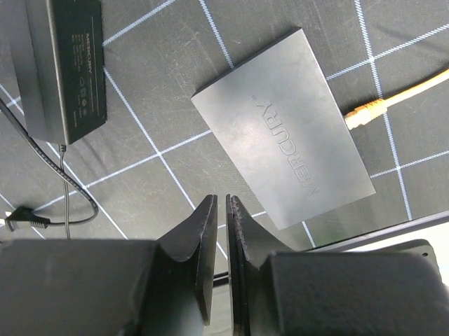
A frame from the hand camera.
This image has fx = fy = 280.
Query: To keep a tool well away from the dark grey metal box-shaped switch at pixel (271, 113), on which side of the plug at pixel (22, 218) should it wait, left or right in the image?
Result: left
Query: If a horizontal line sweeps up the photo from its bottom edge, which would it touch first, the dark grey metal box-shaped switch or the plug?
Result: the plug
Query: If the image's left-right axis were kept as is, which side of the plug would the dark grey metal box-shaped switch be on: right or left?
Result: right
